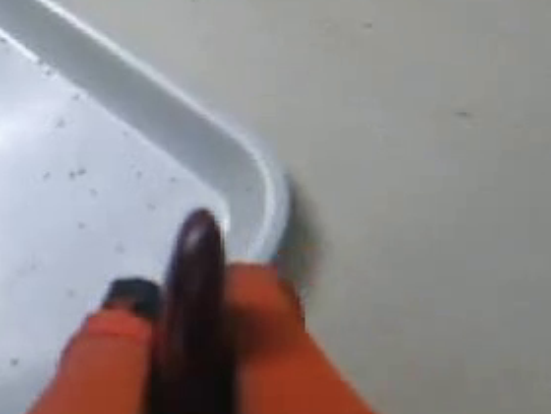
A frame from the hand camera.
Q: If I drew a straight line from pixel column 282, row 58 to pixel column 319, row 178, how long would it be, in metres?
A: 0.044 m
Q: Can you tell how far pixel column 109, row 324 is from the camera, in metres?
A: 0.102 m
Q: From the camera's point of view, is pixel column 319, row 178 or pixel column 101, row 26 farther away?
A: Pixel column 101, row 26
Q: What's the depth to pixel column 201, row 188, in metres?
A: 0.272 m
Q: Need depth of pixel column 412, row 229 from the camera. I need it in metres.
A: 0.257 m
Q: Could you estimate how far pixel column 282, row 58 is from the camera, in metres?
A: 0.292 m
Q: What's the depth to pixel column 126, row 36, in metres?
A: 0.308 m
